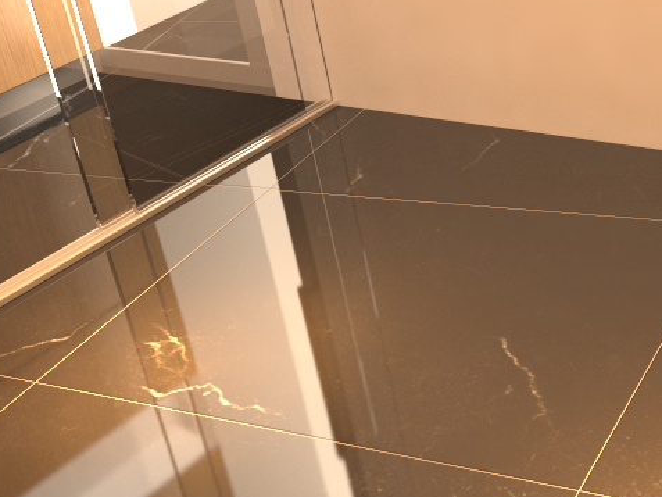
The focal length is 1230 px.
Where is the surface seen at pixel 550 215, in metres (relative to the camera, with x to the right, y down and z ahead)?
(0.56, -0.08, 3.11)

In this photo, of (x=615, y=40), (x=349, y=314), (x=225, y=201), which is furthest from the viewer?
(x=225, y=201)

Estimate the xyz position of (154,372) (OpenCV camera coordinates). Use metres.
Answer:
(-0.40, 0.28, 2.81)

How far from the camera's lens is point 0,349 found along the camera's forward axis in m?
3.06

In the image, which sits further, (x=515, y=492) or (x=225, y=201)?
(x=225, y=201)

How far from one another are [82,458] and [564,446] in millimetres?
990

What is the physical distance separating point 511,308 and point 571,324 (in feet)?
0.51

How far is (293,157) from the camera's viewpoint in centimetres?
377

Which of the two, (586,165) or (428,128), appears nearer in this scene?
(586,165)

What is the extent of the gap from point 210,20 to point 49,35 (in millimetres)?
544

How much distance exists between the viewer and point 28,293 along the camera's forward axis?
10.8 ft

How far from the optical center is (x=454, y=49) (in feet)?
12.0

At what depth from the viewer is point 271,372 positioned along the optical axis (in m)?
2.72

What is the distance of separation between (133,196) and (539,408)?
5.13ft

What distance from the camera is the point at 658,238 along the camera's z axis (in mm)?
2904

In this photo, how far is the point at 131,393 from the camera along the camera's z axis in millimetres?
2755

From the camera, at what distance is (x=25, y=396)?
283 cm

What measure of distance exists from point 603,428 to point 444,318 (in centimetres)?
55

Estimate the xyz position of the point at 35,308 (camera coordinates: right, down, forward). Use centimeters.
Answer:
(-77, 16, 321)

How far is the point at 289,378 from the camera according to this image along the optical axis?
106 inches

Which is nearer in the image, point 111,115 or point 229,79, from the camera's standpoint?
point 111,115

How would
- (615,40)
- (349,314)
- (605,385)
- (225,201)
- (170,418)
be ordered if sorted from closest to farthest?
1. (605,385)
2. (170,418)
3. (349,314)
4. (615,40)
5. (225,201)

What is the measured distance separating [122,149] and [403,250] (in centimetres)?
90
